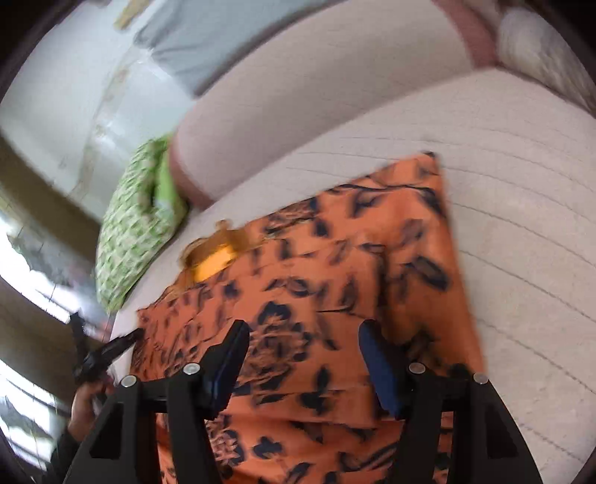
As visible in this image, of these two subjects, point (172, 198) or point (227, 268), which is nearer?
point (227, 268)

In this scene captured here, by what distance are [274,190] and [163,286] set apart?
29.6 cm

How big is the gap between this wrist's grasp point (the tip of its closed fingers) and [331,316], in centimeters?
1.9

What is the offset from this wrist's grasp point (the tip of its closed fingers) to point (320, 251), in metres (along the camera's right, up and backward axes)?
(0.013, 0.043, -0.041)

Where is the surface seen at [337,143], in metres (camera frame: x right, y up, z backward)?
(0.049, 0.163, -0.290)

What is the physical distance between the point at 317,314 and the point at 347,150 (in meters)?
0.214

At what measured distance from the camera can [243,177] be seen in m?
0.444

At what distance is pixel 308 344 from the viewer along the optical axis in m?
0.135

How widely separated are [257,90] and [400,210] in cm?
35.2

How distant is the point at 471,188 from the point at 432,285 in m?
0.094

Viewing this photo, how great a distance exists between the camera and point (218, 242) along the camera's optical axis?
0.277m

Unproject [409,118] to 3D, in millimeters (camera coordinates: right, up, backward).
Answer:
(134, 177, -226)

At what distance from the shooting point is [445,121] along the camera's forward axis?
7.33 inches

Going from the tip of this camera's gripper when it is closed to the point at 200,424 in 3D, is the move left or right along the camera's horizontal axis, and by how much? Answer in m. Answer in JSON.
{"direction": "left", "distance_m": 0.030}

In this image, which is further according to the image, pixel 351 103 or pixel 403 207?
pixel 351 103

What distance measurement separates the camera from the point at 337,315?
0.444 feet

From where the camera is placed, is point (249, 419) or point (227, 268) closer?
point (249, 419)

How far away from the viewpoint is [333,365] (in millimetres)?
119

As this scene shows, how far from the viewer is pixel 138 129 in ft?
2.007

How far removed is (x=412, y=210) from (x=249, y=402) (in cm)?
16.6

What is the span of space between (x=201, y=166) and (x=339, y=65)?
1.130ft

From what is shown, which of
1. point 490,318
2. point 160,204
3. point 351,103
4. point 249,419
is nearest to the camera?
point 490,318

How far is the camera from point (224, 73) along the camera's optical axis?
37.9 cm

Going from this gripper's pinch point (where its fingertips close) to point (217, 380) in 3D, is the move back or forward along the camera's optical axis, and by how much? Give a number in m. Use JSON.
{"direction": "back", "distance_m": 0.060}

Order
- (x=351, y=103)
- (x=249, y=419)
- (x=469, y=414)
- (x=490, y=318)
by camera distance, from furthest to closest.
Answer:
(x=351, y=103)
(x=249, y=419)
(x=490, y=318)
(x=469, y=414)

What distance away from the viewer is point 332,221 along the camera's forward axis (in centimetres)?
17.8

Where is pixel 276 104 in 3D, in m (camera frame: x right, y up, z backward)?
(-0.043, 0.267, -0.329)
